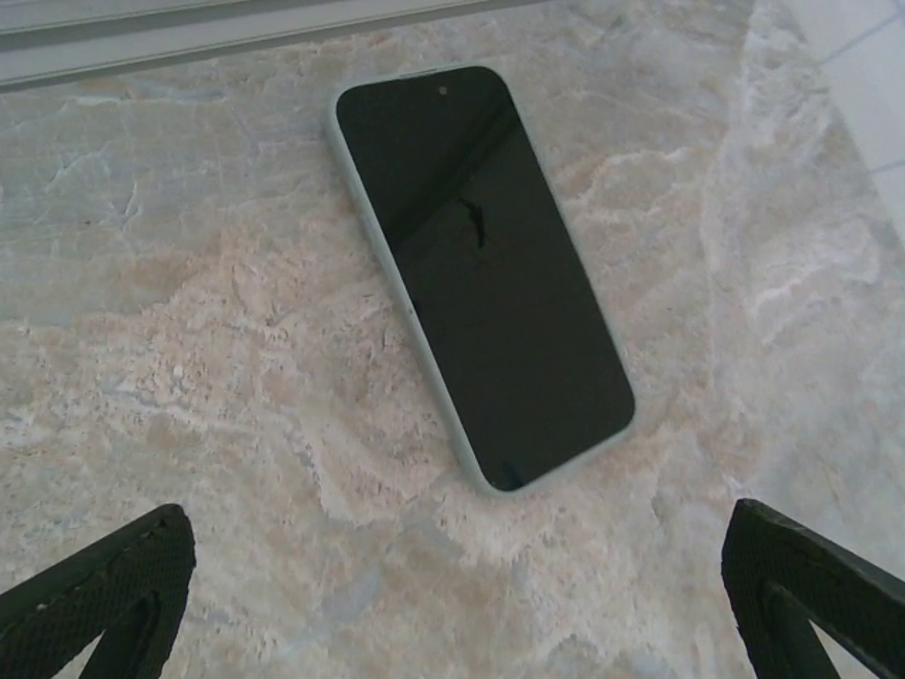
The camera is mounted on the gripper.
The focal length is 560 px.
How far in front of the end effector tip, along its axis, is the green-edged phone (metres)? Number only.
0.113
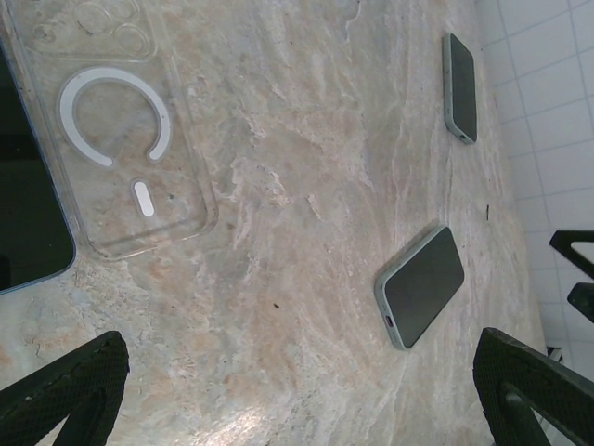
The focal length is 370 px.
How far in front of the end effector tip, along its axis, is the dark phone at (28, 195) (metres)? Number only.
0.076
